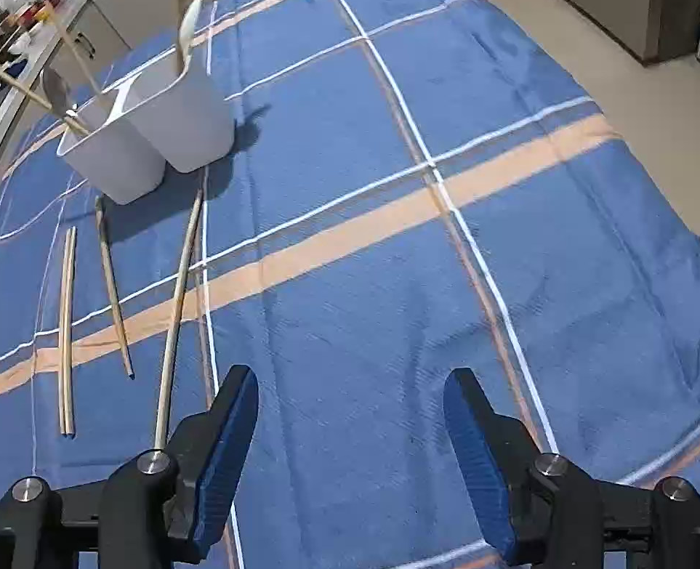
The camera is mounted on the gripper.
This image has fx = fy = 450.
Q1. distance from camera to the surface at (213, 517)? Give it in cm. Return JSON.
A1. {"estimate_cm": 8}

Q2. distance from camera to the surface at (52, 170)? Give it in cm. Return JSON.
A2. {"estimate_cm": 53}

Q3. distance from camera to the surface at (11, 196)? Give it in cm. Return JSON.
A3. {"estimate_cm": 56}

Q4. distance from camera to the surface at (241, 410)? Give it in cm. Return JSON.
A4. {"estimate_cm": 11}

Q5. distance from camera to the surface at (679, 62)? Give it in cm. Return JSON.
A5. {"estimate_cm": 115}

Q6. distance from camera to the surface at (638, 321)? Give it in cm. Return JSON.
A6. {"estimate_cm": 20}

